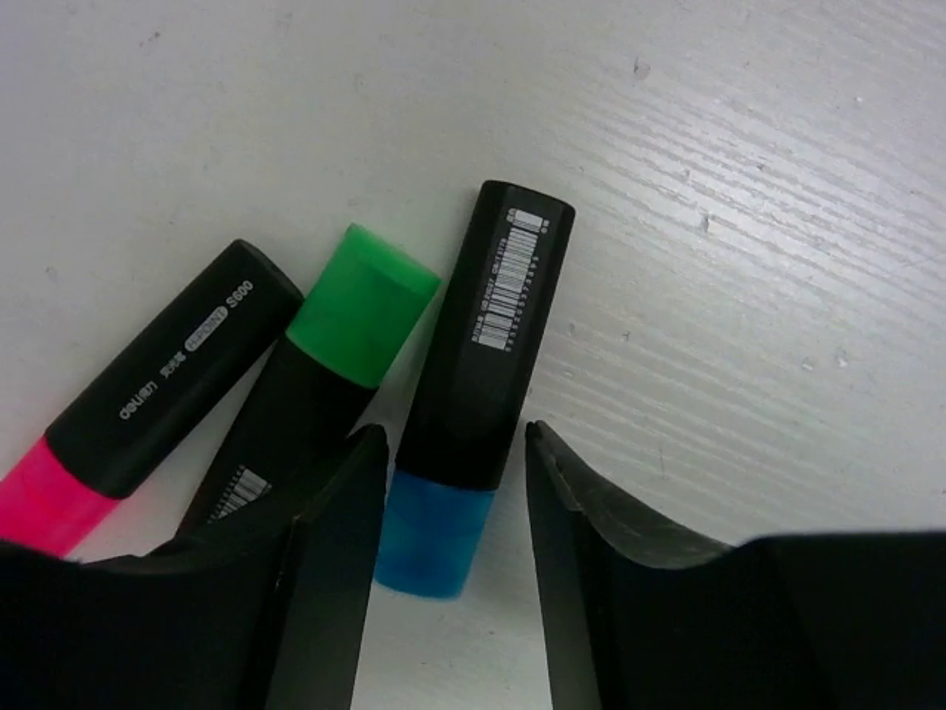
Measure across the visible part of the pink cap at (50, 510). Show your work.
Real size ≈ 2.4 cm
Edge pixels: (8, 476), (82, 537)
Apparent size = √((82 - 8)² + (537 - 476)²) = 96 px
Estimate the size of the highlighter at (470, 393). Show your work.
Real size ≈ 10.3 cm
Edge pixels: (410, 592), (532, 192)
Apparent size = √((532 - 410)² + (592 - 192)²) = 418 px
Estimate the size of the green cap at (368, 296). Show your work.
Real size ≈ 3.3 cm
Edge pixels: (326, 367), (398, 248)
Apparent size = √((398 - 326)² + (367 - 248)²) = 139 px
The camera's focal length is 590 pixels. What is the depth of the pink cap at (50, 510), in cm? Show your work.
Depth = focal length · real size / apparent size = 590 · 2.4 / 96 = 14.8 cm
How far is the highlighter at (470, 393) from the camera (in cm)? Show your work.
Depth = focal length · real size / apparent size = 590 · 10.3 / 418 = 14.5 cm
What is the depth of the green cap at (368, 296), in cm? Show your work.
Depth = focal length · real size / apparent size = 590 · 3.3 / 139 = 14.0 cm
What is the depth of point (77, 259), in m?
0.155
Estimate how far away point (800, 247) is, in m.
0.147
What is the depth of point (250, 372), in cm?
15.6
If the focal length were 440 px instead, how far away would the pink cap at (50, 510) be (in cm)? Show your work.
Depth = focal length · real size / apparent size = 440 · 2.4 / 96 = 11.0 cm
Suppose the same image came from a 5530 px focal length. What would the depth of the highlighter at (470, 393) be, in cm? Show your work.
Depth = focal length · real size / apparent size = 5530 · 10.3 / 418 = 136.3 cm
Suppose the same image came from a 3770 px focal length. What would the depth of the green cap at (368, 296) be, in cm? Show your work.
Depth = focal length · real size / apparent size = 3770 · 3.3 / 139 = 89.5 cm
